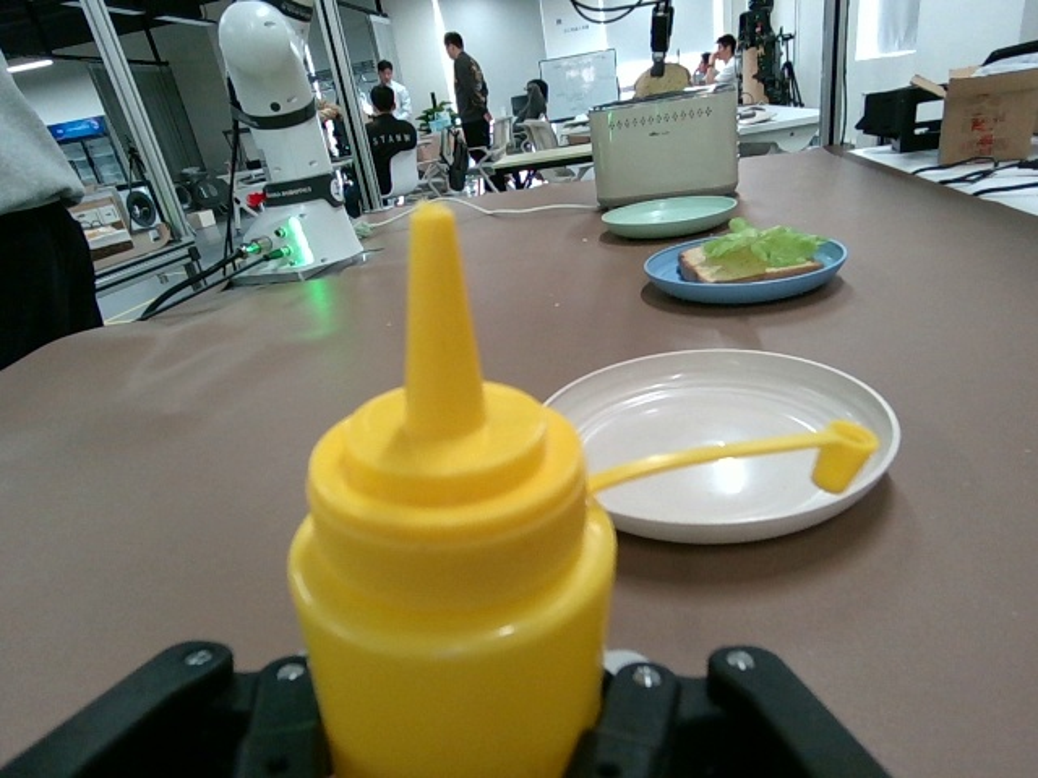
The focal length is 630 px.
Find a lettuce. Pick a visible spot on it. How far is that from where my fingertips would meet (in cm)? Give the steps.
Where the fingertips would meet: pixel (481, 620), depth: about 16.4 cm
Lettuce: pixel (748, 247), depth: about 59.9 cm
Forward = object depth - fingertip depth = 59.9 - 16.4 = 43.5 cm
Right of the fingertips: about 22.6 cm
Down from the fingertips: about -19.8 cm
Distance = sqrt(forward^2 + right^2 + down^2) = sqrt(43.5^2 + 22.6^2 + (-19.8)^2) = 52.9 cm
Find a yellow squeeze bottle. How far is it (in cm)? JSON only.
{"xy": [451, 559], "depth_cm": 7.8}
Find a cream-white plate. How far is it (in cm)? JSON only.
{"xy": [675, 401], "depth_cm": 41.7}
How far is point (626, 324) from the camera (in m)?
0.591
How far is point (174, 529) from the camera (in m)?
0.381
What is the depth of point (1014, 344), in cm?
43.7
